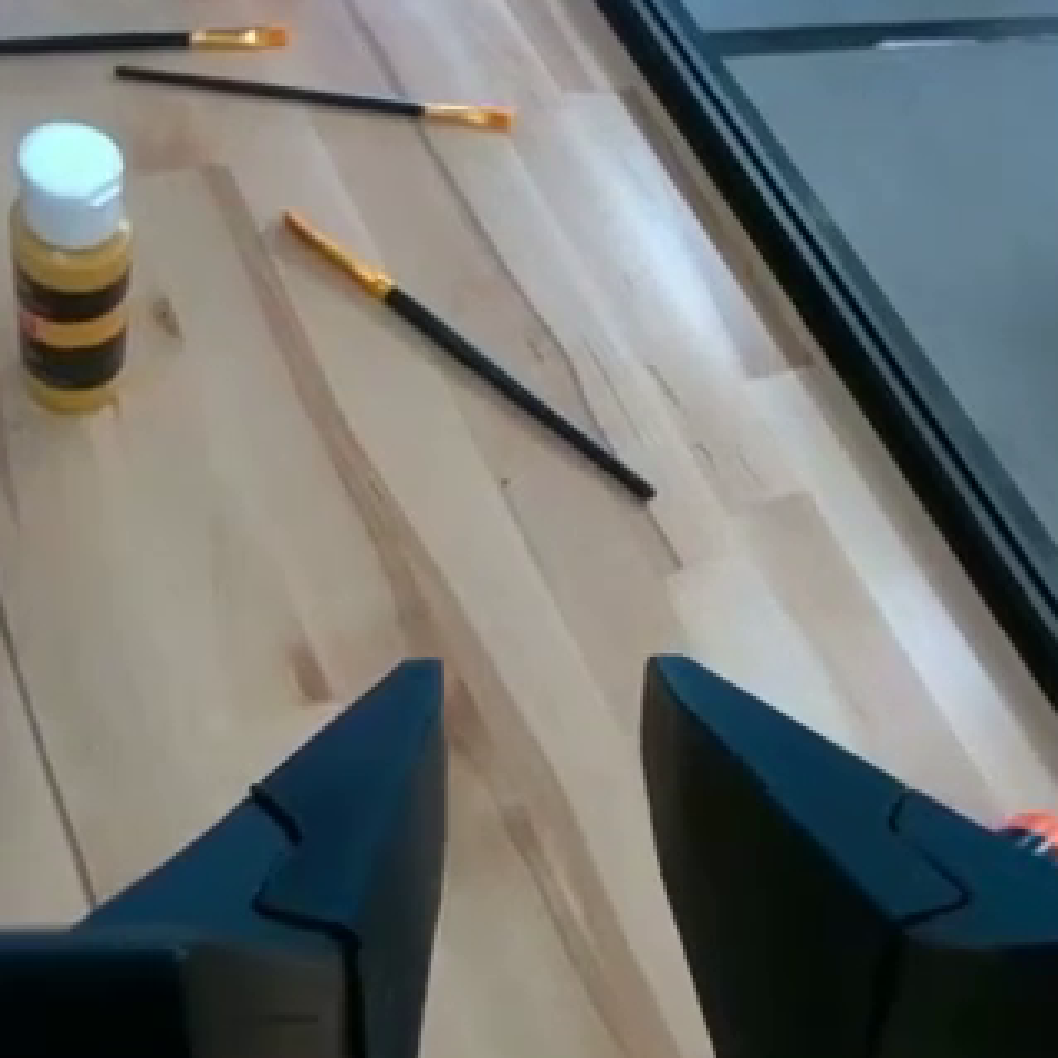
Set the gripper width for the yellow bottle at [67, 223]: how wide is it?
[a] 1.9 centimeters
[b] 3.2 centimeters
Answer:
b
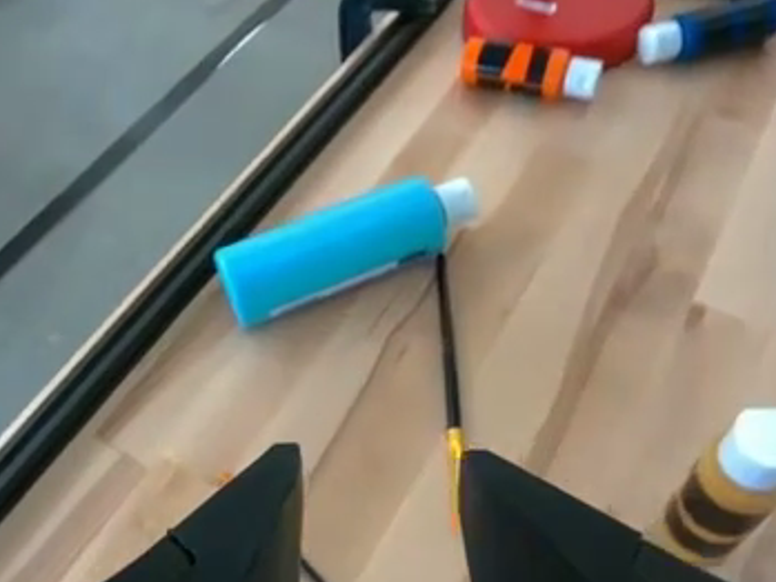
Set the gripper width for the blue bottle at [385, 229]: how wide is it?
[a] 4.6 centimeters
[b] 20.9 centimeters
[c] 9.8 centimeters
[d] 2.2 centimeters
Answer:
a
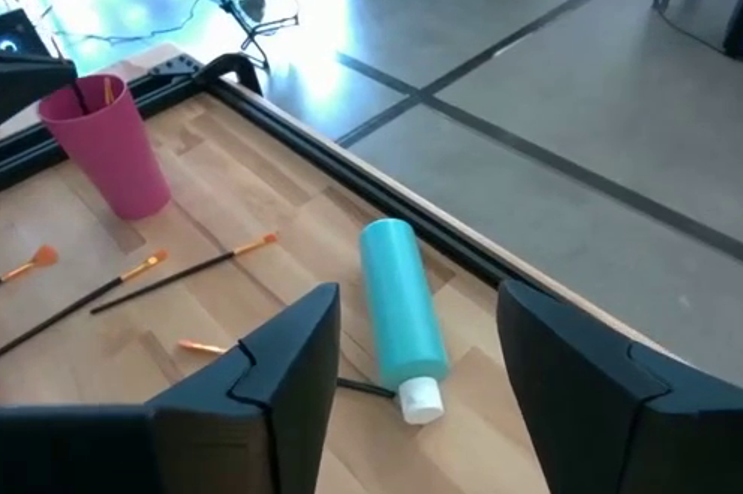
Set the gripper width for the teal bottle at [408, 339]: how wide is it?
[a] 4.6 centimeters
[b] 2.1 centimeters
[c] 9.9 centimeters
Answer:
a
